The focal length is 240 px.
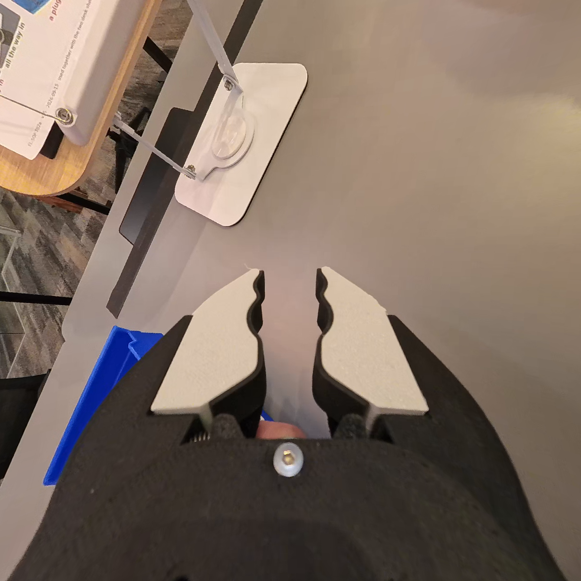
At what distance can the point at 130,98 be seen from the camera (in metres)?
2.05

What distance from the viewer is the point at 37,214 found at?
107.67 inches

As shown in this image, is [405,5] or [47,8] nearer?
[47,8]

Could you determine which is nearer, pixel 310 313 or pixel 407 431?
pixel 407 431

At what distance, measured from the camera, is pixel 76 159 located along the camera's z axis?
213mm

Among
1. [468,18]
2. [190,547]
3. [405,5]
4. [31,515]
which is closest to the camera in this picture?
[190,547]

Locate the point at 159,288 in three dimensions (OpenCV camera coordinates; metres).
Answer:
(-0.210, -0.003, 0.393)

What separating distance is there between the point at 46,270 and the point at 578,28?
11.279 feet

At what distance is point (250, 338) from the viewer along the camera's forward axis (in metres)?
0.08

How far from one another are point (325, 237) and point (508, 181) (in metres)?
0.16

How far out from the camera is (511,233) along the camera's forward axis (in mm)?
190

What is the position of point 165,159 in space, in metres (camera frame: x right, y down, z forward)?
(-0.155, -0.163, 0.303)

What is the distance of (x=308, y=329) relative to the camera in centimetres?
26.1

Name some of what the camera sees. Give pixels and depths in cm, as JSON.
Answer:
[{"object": "bare grey table", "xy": [424, 188], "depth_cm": 22.5}, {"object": "blue bin", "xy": [103, 377], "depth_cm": 27.1}, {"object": "printed sheet", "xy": [41, 63], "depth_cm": 18.8}, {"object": "black strip", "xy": [147, 232], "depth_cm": 43.1}]

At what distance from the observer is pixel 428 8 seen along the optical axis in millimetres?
245

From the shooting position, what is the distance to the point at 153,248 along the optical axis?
41.7 cm

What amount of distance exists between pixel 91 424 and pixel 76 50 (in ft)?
0.91

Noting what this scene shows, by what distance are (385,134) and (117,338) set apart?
35.1 centimetres
